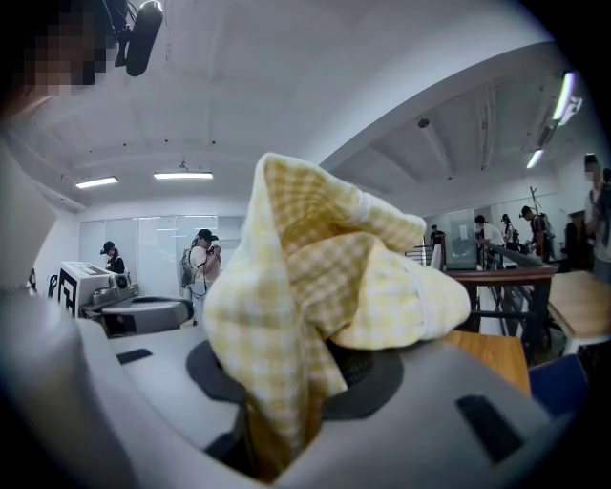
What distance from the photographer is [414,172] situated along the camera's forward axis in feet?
12.824

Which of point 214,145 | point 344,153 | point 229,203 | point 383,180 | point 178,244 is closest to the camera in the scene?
point 344,153

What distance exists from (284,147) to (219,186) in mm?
2371

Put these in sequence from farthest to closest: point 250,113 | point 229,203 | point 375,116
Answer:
point 229,203 > point 250,113 > point 375,116

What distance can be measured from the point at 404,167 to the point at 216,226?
5.804 meters

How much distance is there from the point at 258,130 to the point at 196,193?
233.4 cm

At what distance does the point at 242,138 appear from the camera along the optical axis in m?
2.464

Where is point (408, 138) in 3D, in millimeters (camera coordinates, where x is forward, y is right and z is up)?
(2493, 2491, 2460)

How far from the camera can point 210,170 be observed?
3.164 m

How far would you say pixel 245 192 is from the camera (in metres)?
3.923

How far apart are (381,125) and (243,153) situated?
3.069m

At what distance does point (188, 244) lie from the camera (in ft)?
9.933

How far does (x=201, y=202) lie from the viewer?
3.228m

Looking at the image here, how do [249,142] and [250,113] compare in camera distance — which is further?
[249,142]

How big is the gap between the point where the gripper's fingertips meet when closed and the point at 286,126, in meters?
3.082

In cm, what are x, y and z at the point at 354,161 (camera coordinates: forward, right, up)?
(357.4, 146.3, 227.4)

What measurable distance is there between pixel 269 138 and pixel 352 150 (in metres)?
2.190

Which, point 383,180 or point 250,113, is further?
point 383,180

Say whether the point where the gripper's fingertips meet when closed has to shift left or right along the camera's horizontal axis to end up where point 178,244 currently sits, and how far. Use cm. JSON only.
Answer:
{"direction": "left", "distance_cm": 303.6}

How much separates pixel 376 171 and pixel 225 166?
441.3 centimetres

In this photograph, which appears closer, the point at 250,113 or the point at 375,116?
the point at 375,116

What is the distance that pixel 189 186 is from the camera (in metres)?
3.140

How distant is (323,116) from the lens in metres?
1.375

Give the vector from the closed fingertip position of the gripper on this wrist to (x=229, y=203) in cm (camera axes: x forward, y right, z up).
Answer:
(347.6, -194.1, 112.3)

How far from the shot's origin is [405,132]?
2.306 m

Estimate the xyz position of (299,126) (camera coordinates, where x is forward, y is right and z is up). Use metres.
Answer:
(1.854, -0.041, 1.791)
